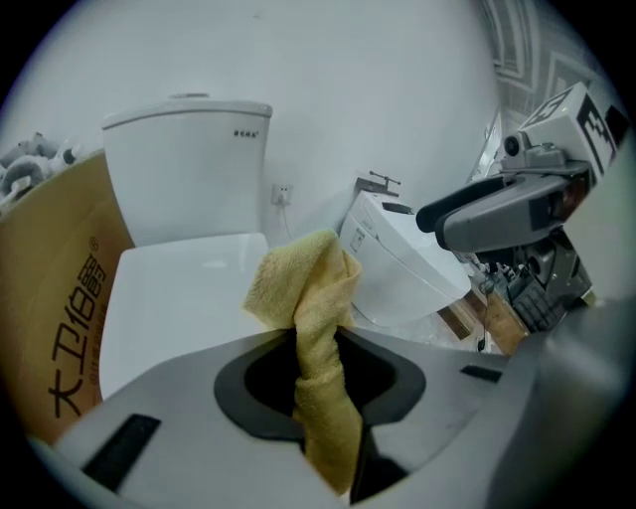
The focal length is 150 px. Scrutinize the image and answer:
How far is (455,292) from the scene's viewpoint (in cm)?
43.5

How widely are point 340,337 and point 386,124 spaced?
2.976 ft

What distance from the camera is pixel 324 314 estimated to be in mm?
94

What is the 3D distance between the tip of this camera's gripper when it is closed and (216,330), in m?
0.21

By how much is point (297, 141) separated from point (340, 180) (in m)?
0.28

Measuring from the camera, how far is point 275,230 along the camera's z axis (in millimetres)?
702

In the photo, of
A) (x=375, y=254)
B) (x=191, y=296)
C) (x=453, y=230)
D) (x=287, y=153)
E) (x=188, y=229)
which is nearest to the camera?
(x=453, y=230)

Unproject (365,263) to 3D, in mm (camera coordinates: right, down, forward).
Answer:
(223, 43, 680)

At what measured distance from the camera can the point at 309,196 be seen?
26.40 inches

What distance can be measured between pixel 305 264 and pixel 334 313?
0.04 meters

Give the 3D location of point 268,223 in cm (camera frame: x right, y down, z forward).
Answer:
(-22.0, -14.4, 65.8)

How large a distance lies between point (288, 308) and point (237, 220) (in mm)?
351

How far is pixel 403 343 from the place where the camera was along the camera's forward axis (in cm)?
6.9

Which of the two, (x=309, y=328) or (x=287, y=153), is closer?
(x=309, y=328)

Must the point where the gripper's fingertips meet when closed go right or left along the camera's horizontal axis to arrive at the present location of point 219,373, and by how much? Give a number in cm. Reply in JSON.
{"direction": "left", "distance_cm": 4.8}

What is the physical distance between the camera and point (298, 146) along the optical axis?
0.50 metres

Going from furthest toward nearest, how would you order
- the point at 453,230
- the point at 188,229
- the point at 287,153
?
the point at 287,153, the point at 188,229, the point at 453,230

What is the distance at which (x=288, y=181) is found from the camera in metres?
0.58

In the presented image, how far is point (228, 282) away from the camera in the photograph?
0.26m

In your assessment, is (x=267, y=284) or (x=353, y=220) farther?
(x=353, y=220)

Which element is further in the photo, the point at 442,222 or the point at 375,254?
the point at 375,254

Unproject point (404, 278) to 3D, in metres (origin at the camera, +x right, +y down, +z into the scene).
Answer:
(0.344, 0.095, 0.537)

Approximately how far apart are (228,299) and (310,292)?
0.22 meters

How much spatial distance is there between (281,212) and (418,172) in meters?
1.05

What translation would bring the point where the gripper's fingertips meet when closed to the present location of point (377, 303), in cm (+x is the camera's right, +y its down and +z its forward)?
(28.8, 18.9, 58.4)

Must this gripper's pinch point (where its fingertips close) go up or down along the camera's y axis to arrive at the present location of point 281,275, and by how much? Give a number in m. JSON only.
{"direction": "up", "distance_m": 0.041}

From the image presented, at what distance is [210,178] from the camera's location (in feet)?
0.86
